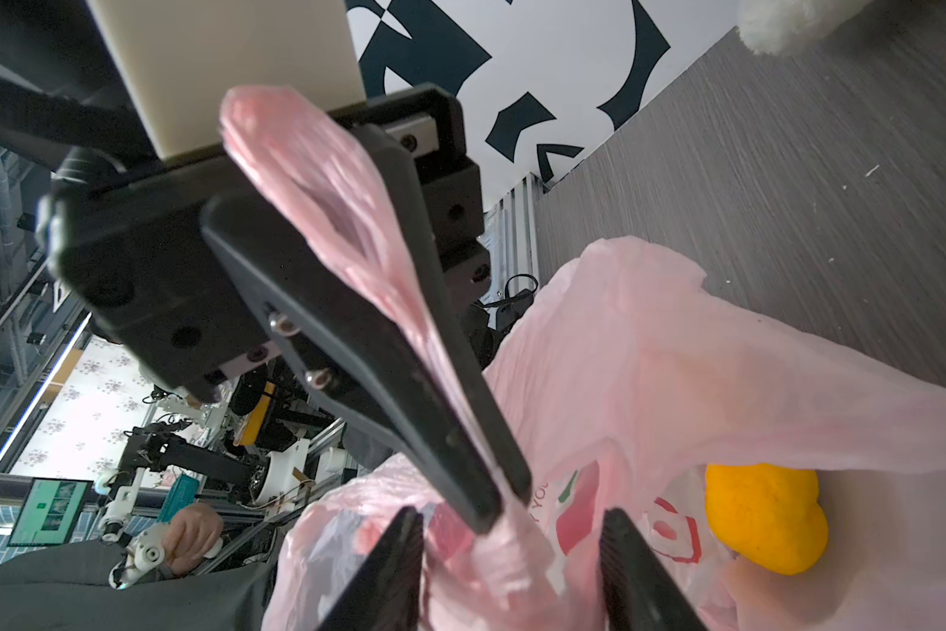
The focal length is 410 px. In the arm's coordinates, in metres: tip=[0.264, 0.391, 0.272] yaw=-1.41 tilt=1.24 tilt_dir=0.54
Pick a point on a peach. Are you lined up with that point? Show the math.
Peach: pixel (762, 515)
Where the gripper would land if lowered straight down: (827, 574)
Error right in the image: about -0.008 m
Error up in the image: about 0.023 m
Image right, in the arm's axes = (cos(yaw), sin(yaw)) = (cos(-1.41), sin(-1.41)) = (0.160, -0.987)
Image up, in the arm's axes = (-sin(yaw), cos(yaw)) = (0.987, 0.160)
Move = error right * image right + error up * image up = -0.008 * (0.160, -0.987) + 0.023 * (0.987, 0.160) = (0.021, 0.012) m
Target = tip + move = (0.264, 0.391) + (0.021, 0.012) = (0.285, 0.403) m
Distance to move = sqrt(0.021^2 + 0.012^2) = 0.024 m
Lined up (within 0.02 m)? 0.024 >= 0.02, so no
